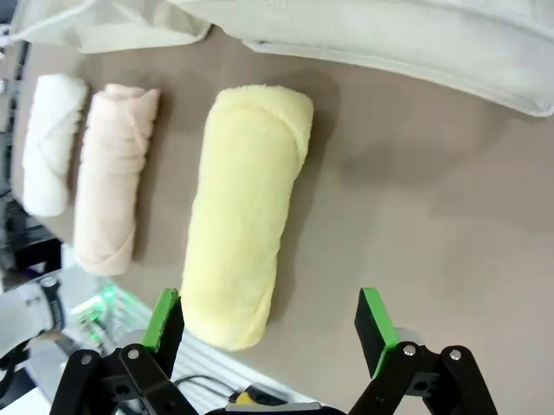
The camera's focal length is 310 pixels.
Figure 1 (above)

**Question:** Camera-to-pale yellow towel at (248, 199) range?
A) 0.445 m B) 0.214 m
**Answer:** B) 0.214 m

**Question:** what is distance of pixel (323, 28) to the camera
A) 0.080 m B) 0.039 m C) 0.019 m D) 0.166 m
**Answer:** D) 0.166 m

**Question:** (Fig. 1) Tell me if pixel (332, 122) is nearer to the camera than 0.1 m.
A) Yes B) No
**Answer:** B) No

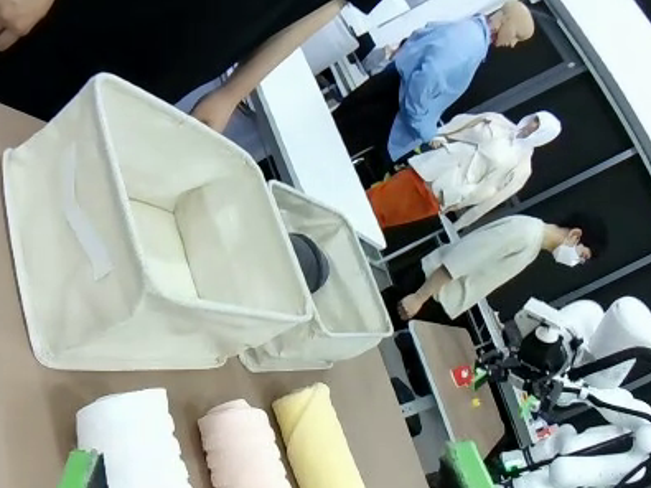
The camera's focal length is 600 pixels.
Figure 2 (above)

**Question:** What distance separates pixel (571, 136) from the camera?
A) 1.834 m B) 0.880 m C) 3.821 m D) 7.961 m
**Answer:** C) 3.821 m

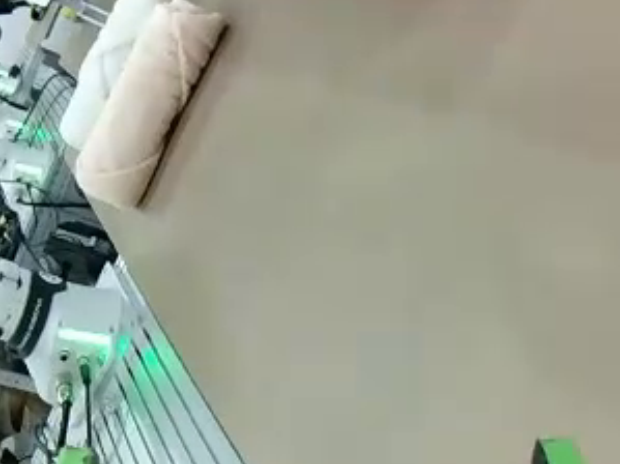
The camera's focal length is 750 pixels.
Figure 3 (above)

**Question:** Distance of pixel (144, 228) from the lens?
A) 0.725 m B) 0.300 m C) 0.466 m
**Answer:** A) 0.725 m

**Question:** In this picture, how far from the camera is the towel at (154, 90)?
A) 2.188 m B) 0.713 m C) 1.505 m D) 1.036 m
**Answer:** B) 0.713 m

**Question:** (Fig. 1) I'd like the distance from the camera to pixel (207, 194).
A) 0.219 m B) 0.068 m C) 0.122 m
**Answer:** A) 0.219 m

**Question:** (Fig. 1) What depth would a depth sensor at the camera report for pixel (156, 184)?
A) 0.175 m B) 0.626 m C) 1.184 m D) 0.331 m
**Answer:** D) 0.331 m

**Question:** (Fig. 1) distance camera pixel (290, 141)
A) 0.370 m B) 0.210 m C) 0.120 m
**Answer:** B) 0.210 m

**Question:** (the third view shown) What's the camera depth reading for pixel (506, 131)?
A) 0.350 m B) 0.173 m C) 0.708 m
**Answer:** A) 0.350 m

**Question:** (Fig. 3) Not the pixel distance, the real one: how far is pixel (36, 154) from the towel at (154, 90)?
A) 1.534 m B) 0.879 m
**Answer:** A) 1.534 m

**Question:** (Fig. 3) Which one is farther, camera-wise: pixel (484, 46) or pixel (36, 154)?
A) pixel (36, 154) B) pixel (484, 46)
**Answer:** A) pixel (36, 154)

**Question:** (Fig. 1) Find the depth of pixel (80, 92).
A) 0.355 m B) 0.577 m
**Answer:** A) 0.355 m

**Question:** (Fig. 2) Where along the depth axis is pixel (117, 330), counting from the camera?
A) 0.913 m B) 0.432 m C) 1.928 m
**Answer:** B) 0.432 m

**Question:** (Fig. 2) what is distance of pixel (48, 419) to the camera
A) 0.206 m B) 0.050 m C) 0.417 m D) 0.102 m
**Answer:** C) 0.417 m

